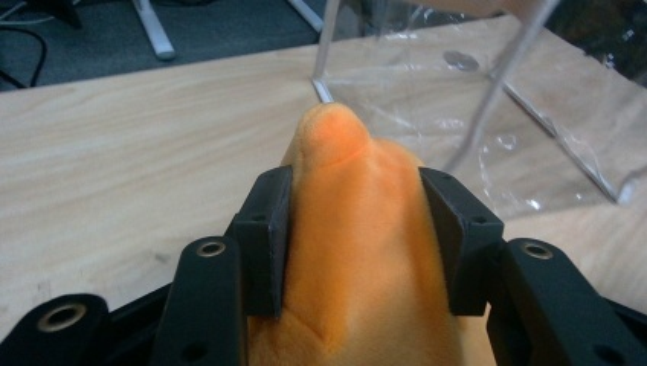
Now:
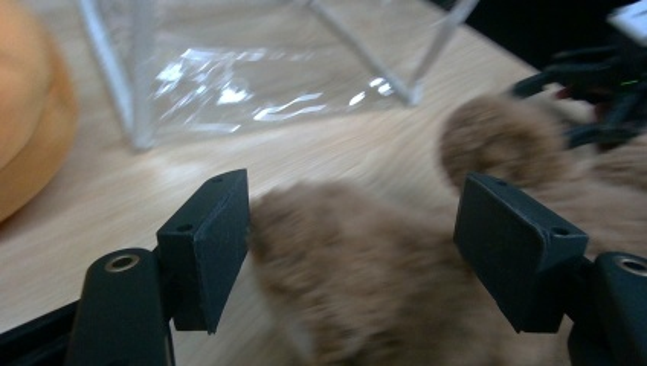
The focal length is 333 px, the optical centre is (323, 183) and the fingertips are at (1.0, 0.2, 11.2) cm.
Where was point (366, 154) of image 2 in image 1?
[582, 260]
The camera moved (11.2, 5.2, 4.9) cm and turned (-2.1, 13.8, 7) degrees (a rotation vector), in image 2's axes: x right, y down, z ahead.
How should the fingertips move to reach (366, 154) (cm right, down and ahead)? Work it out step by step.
In image 1: (582, 260)
Lens distortion: small
Corrected for the turn = (582, 260) rotated by (2.1, -13.8, -7) degrees = (476, 215)
Shift in x = 476 - 366 = 110 px
Pixels from centre = 476 - 323 = 153 px
Depth = (focal length × move right - pixels from centre × move ahead) / shift = (333 × 11.2 - 153 × 4.9) / 110 = (3729.6 - 749.7) / 110 = 2979.9 / 110 = 27.1 cm
Right of the camera = (x - centre x) × depth / focal length = (366 - 323) × 27.1 / 333 = 3.5 cm
Down from the camera = (y - centre y) × depth / focal length = (154 - 183) × 27.1 / 333 = -2.4 cm
Offset = (right, down, depth) - fingertips = (3.5, -2.4, 27.1) - (1.0, 0.2, 11.2) = (2.5, -2.6, 15.9) cm
Between the fingers? no
